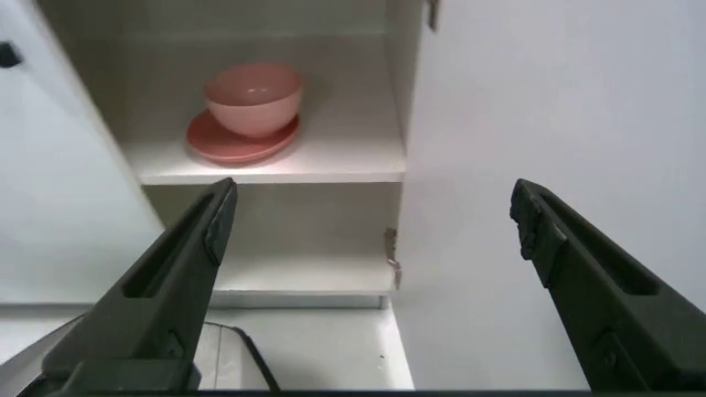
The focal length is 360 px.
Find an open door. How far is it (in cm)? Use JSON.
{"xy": [552, 165], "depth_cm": 19.2}
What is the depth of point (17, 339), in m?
0.751
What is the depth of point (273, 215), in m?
0.787
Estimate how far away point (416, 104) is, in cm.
39.0
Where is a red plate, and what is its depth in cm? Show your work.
Location: (221, 143)
Opposite edges: (186, 135), (288, 143)
Span in pixels = sqrt((288 - 186)**2 + (143 - 135)**2) = 102 px
Physical span ~ 15.2 cm
Distance = focal length * physical span / span in pixels = 360 * 15.2 / 102 = 53.6 cm
